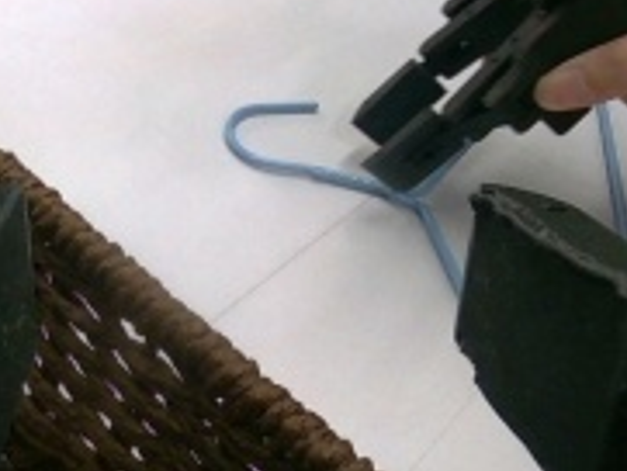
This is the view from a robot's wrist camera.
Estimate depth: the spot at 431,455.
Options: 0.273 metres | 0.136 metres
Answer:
0.273 metres
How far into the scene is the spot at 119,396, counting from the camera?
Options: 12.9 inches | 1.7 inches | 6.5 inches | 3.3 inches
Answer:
6.5 inches
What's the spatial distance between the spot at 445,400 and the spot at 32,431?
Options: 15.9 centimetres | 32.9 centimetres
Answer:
15.9 centimetres
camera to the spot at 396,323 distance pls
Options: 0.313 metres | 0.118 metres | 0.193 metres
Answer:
0.313 metres
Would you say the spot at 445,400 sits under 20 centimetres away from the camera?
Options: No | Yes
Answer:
No
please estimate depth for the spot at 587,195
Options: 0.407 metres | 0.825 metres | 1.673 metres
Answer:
0.407 metres
